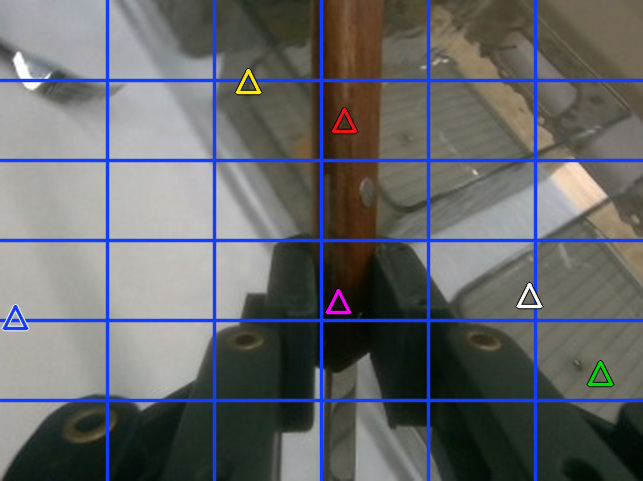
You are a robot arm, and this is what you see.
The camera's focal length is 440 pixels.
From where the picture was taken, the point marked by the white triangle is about 30.5cm away.
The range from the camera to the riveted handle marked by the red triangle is 7.2cm.
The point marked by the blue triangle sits 18.0cm from the camera.
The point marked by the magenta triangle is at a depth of 9.2cm.
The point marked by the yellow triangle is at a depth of 24.4cm.
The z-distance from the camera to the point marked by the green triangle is 29.6cm.
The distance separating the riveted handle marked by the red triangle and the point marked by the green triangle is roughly 30.7cm.
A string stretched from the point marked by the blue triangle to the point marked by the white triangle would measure 30.2cm.
